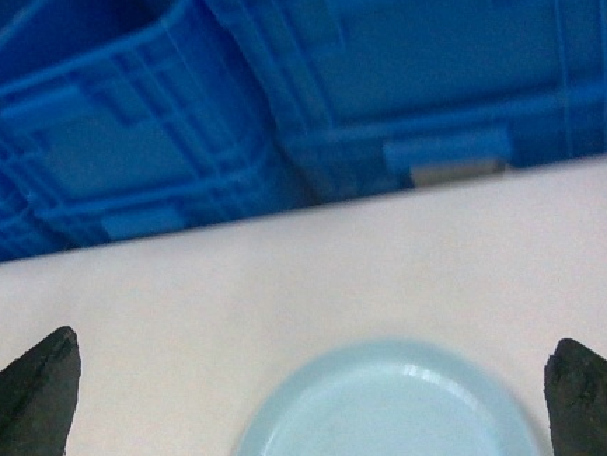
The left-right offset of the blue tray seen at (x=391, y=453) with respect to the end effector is 7 centimeters to the right.
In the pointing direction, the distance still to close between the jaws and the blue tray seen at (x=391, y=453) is 15 centimeters.
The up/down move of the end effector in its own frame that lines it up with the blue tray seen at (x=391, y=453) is 23 centimeters down.
